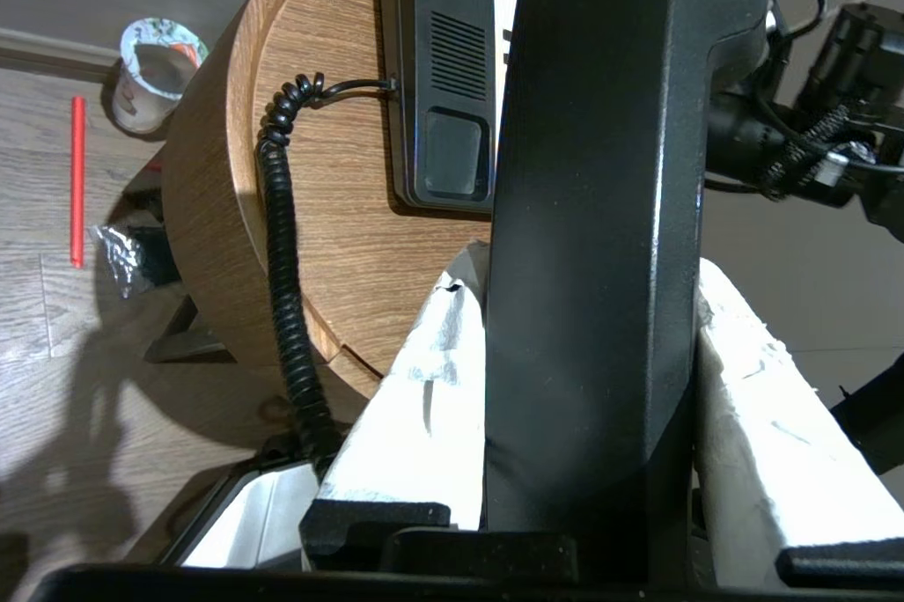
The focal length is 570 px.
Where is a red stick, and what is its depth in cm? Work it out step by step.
Pixel: (77, 183)
Opposite edges: (76, 267), (78, 96)
Span in pixels = √((78 - 76)² + (267 - 96)²) = 171 px
Real span ≈ 23.6 cm
Distance = focal length × real span / span in pixels = 570 × 23.6 / 171 = 78.7 cm
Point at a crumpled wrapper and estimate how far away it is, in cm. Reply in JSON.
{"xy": [117, 251], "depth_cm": 75.8}
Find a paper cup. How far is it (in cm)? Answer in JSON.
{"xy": [152, 75], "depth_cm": 67.7}
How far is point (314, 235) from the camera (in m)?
0.34
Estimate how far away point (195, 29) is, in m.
0.70
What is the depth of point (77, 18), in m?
0.65
